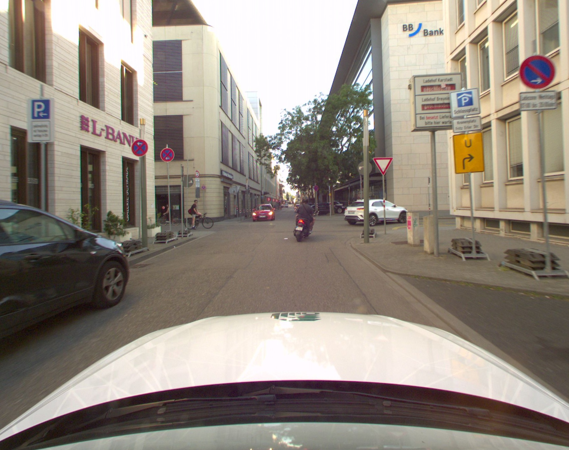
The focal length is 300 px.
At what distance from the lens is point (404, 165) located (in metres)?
29.6

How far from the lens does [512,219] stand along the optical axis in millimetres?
9275

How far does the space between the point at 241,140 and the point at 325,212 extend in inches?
601

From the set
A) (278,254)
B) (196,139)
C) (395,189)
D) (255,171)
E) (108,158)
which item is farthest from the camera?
(255,171)

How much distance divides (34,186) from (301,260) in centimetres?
821

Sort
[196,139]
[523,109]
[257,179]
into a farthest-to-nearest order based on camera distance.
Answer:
[257,179] > [196,139] > [523,109]

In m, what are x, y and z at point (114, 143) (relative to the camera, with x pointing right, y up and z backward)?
(-6.77, 3.22, -11.74)

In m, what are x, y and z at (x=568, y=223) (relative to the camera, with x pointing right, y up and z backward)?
(7.00, 0.04, -7.19)

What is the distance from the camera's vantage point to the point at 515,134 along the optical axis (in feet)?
29.8

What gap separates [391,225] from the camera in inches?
659

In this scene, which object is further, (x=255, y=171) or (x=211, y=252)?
(x=255, y=171)

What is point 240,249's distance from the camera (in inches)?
383

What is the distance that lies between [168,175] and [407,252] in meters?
24.1

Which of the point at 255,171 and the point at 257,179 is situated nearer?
the point at 255,171

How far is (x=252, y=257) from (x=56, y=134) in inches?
203

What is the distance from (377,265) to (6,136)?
9.63m

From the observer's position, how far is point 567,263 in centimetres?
588

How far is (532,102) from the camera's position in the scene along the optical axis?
15.9 ft

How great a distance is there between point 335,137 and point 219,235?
19.9 meters

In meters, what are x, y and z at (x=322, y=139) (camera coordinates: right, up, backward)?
(3.48, 7.63, -26.29)

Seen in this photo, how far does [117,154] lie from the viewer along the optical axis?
11931 millimetres

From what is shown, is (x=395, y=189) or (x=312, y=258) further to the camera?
(x=395, y=189)

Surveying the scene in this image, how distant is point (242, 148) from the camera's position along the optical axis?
41092 millimetres
